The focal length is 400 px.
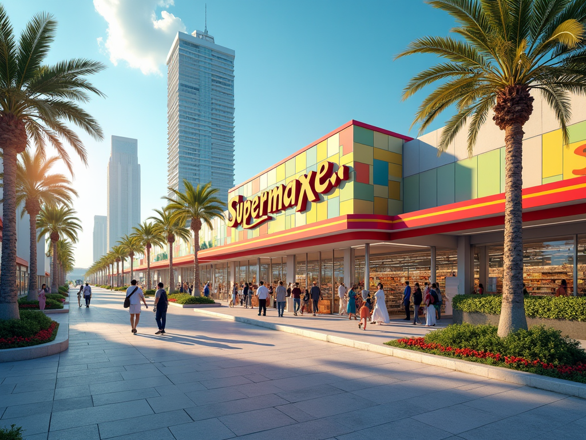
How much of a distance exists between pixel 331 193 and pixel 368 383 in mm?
14601

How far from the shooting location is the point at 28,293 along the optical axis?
2575 centimetres

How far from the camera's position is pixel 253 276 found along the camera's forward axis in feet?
111

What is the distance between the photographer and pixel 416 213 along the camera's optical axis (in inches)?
677

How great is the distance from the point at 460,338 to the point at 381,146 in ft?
42.8

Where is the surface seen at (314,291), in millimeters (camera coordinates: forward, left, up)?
(21109, -1143, -3794)

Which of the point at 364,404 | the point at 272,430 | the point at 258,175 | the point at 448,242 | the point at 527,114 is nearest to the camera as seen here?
the point at 272,430

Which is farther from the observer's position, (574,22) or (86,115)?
(86,115)

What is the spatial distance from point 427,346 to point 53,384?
8613mm

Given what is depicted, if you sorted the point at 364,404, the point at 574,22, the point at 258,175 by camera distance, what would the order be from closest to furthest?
1. the point at 364,404
2. the point at 574,22
3. the point at 258,175

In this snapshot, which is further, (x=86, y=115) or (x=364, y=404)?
(x=86, y=115)

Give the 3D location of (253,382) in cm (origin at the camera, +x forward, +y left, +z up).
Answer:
(781, 78, -320)

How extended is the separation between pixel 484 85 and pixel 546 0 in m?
2.46

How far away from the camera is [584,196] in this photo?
1188cm

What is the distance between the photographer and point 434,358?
9281 millimetres

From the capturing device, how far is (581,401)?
21.3 feet

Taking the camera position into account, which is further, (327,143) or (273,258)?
(273,258)

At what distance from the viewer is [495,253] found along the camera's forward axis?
18.1m

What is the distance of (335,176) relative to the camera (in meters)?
21.0

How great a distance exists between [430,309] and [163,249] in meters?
56.3

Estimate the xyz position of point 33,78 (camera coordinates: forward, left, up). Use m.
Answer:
(14.03, 9.19, 5.01)

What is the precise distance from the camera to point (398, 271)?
22734mm

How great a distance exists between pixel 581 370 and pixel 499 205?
7.48 meters
